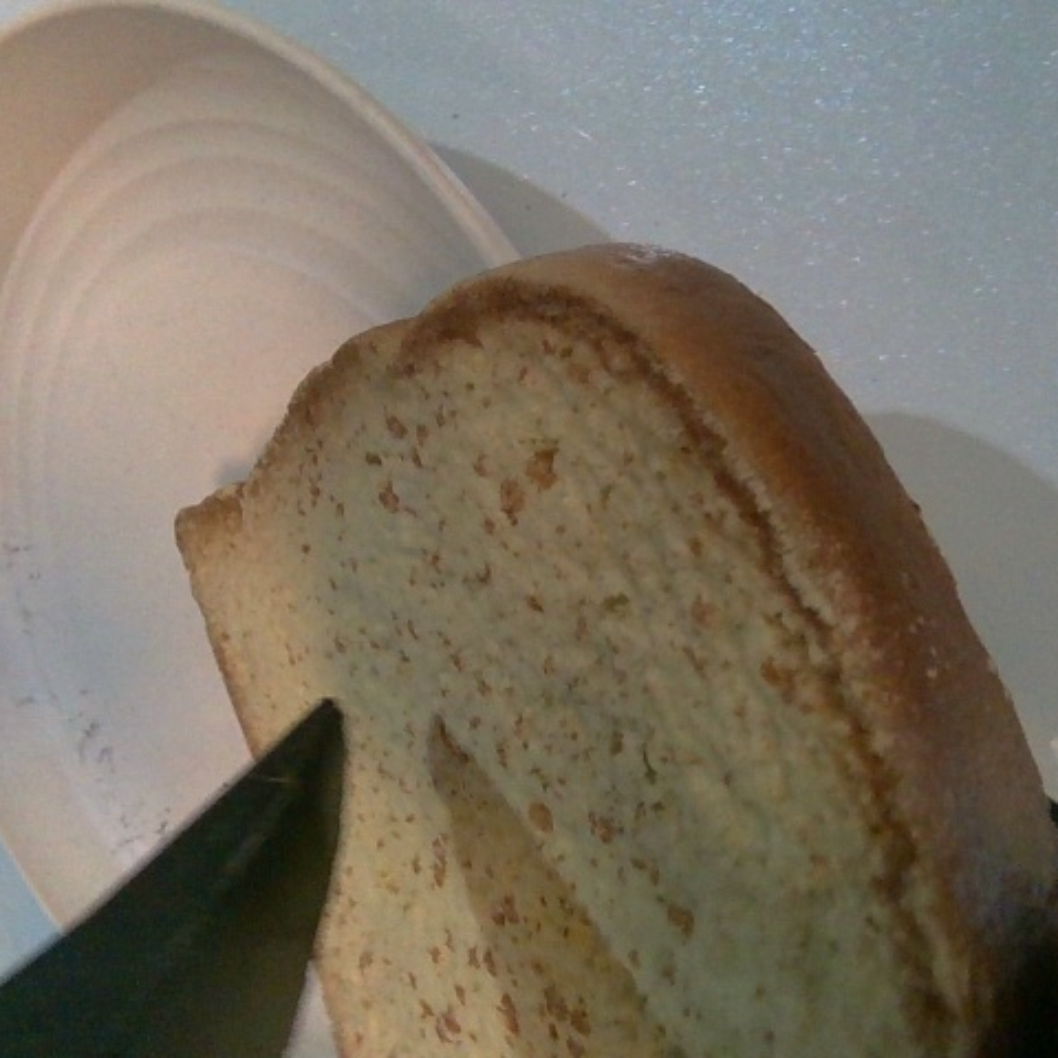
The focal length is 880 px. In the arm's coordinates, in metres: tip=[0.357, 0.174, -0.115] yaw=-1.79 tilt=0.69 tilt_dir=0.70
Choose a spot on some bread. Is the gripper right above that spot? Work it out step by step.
Bread: pixel (633, 660)
Where the gripper would land: (613, 735)
Error right in the picture ≈ 0.011 m
Error up in the picture ≈ 0.015 m
Picture right, in the arm's axes = (cos(yaw), sin(yaw)) = (cos(-1.79), sin(-1.79)) = (-0.217, -0.976)
Picture up, in the arm's axes = (-sin(yaw), cos(yaw)) = (0.976, -0.217)
Move = error right × picture right + error up × picture up = 0.011 × (-0.217, -0.976) + 0.015 × (0.976, -0.217) = (0.012, -0.014) m
Goal = tip + move = (0.357, 0.174) + (0.012, -0.014) = (0.369, 0.160) m
Length of the move = √(0.012² + (-0.014)²) = 0.018 m
Lined up (within 0.02 m)? 0.018 < 0.02, so yes
